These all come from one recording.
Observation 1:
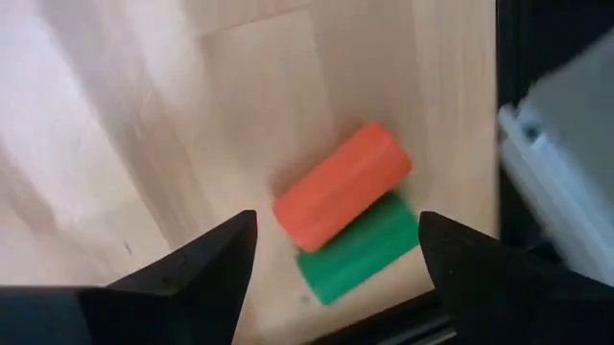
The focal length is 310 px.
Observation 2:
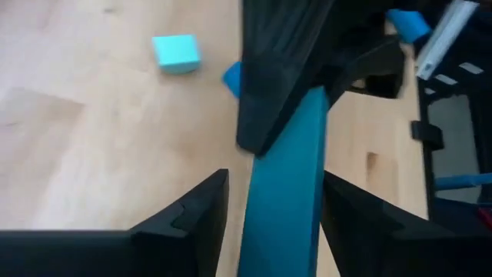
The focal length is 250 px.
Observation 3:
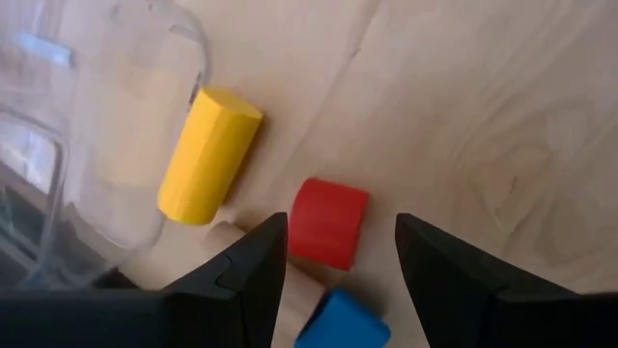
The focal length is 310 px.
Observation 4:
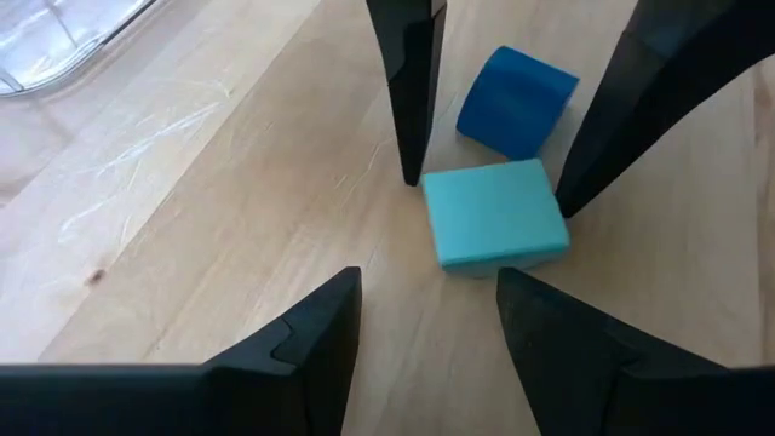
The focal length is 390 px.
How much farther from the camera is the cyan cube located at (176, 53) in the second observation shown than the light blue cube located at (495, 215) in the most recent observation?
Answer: 10.8 cm
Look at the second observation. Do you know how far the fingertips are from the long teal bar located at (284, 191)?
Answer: about 2.7 cm
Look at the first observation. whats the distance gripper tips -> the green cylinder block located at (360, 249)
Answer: about 3.9 cm
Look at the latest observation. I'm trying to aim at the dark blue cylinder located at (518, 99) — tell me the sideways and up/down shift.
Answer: right: 3.0 cm and up: 4.9 cm
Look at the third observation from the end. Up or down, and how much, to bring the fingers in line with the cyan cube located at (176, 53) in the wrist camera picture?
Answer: up: 5.3 cm
